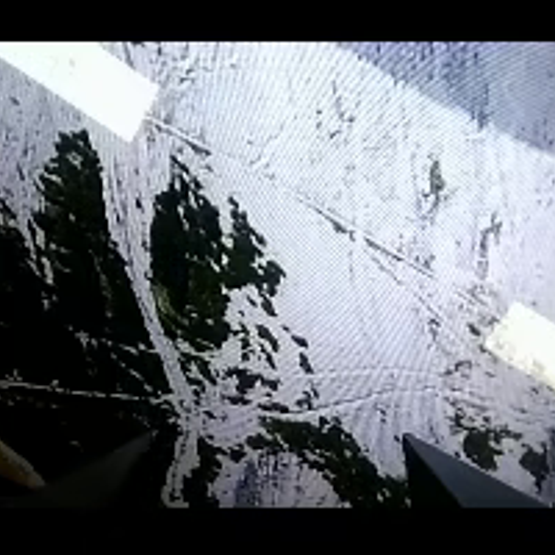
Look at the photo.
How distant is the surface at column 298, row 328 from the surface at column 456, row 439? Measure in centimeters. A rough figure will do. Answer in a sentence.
The Euclidean distance from the surface at column 456, row 439 to the surface at column 298, row 328 measures 12 centimeters.
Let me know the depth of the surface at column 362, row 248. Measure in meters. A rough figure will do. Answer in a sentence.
From the lens, the surface at column 362, row 248 is about 0.36 meters away.
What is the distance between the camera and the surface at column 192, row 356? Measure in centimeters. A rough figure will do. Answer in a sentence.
Along the camera's viewing axis, the surface at column 192, row 356 is 38 centimeters out.
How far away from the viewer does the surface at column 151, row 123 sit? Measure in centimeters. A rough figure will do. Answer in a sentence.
The estimated depth of the surface at column 151, row 123 from the camera is 33 centimeters.
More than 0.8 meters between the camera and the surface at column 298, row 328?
no
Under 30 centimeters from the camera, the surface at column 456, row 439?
no
